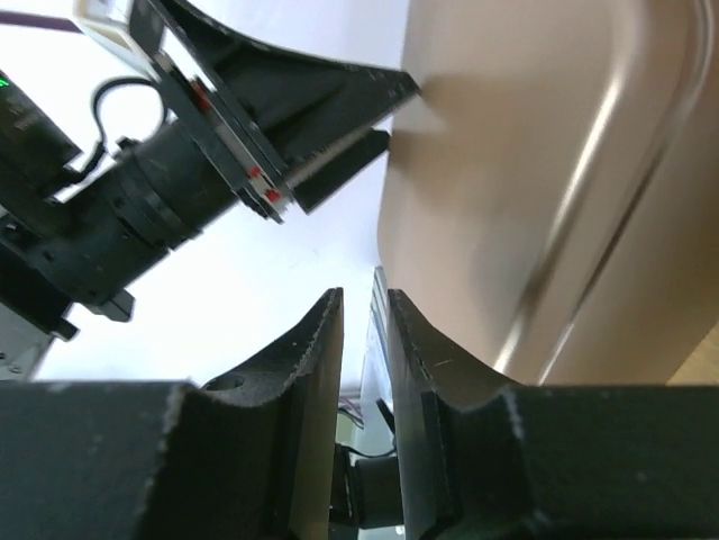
Operator: Tell me which of the spot at (446, 173) and the spot at (244, 342) is more distant from the lens. Reply in plain English.
Robot: For the spot at (446, 173) versus the spot at (244, 342), the deeper object is the spot at (244, 342).
Operator: Compute the norm of the vector from the spot at (389, 495) to the spot at (161, 278). Measure in centimeters. Reply in plain English.
Robot: The actual distance between the spot at (389, 495) and the spot at (161, 278) is close to 44.4 centimeters.
Operator: What's nearer the camera in this picture, the spot at (161, 278) or the spot at (265, 86)? Reply in plain English.
Robot: Checking the spot at (161, 278) against the spot at (265, 86), the one with less depth is the spot at (265, 86).
Operator: Depth to the spot at (60, 285), please. Measure in centimeters. Reply in plain English.
Robot: The distance between the lens and the spot at (60, 285) is 23.4 centimeters.
